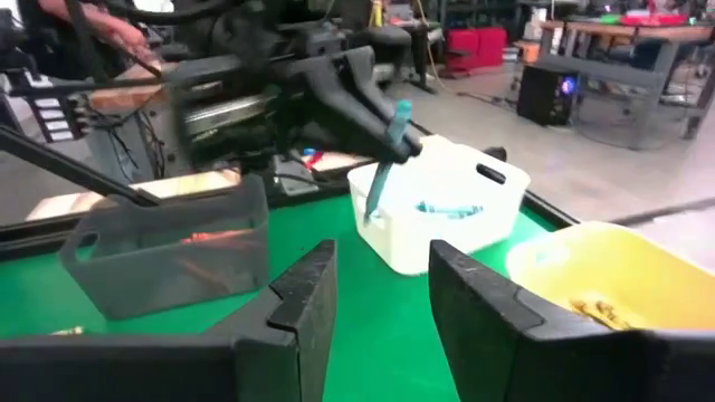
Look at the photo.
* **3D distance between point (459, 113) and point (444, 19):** 166.5 centimetres.
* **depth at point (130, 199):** 47.2 centimetres.
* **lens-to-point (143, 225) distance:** 45.3 centimetres.
